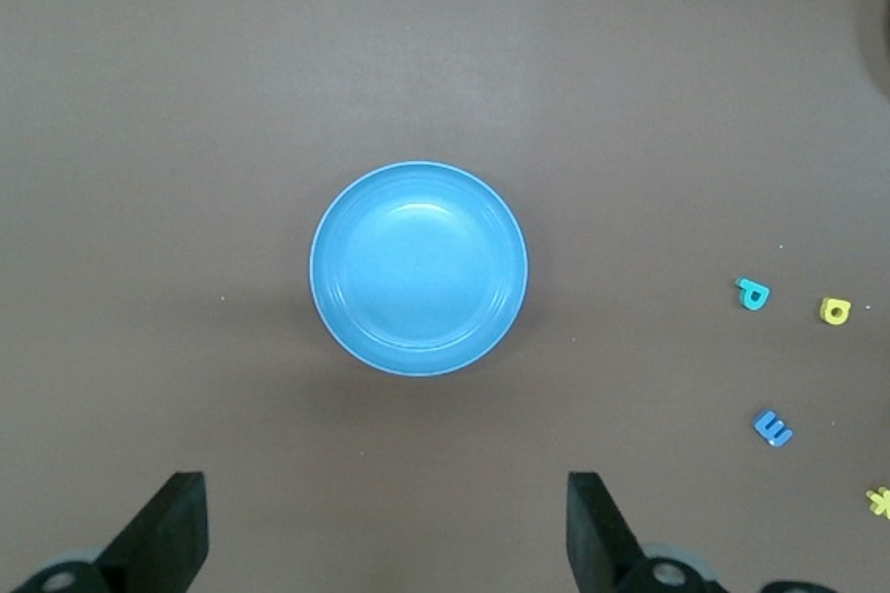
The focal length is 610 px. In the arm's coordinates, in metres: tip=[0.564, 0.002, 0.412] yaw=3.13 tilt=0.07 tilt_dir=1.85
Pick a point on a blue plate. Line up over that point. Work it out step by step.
Blue plate: pixel (416, 255)
Spot straight below the gripper: (407, 252)
Error right in the image ≈ 0.008 m
Error up in the image ≈ -0.003 m
Image right, in the arm's axes = (cos(yaw), sin(yaw)) = (cos(3.13), sin(3.13)) = (-1.000, 0.012)
Image up, in the arm's axes = (-sin(yaw), cos(yaw)) = (-0.012, -1.000)
Move = error right × image right + error up × image up = 0.008 × (-1.000, 0.012) + (-0.003) × (-0.012, -1.000) = (-0.008, 0.003) m
Goal = tip + move = (0.564, 0.002) + (-0.008, 0.003) = (0.556, 0.005) m
Distance to move = √((-0.008)² + 0.003²) = 0.009 m
Lined up before the move (within 0.02 m)? 0.009 < 0.02, so yes
